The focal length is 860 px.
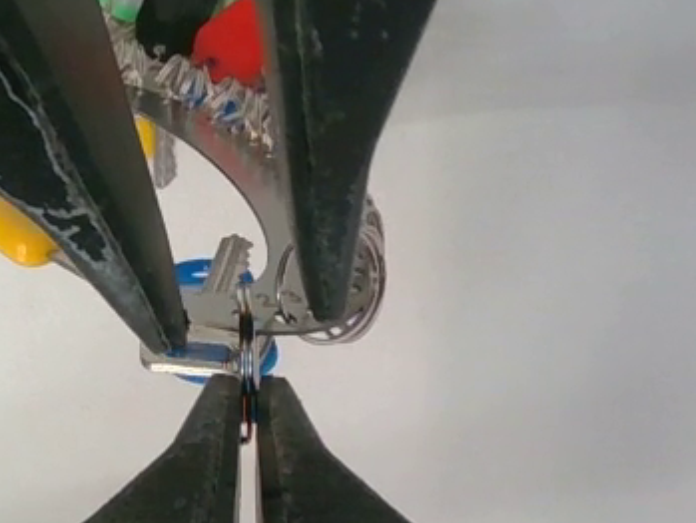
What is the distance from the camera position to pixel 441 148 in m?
0.327

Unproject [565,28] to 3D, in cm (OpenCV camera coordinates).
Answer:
(7.6, -8.2, 31.7)

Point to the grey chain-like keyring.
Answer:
[204, 98]

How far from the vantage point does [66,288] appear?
1.037 ft

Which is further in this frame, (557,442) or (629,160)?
(557,442)

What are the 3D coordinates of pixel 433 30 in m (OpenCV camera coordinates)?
(0.029, -0.079, 0.305)

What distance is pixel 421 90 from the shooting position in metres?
0.314

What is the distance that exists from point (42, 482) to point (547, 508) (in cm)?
24.6

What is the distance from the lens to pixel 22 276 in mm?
310

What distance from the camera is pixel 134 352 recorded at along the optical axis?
337mm

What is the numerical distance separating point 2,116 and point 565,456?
0.386 metres

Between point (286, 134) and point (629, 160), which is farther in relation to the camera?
point (629, 160)

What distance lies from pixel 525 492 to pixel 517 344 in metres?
0.091

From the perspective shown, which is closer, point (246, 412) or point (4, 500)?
point (246, 412)

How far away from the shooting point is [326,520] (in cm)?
8.5

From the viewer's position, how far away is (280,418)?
0.389 ft

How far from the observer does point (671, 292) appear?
0.387 metres

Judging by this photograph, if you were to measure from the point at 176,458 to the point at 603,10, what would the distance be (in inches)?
10.48
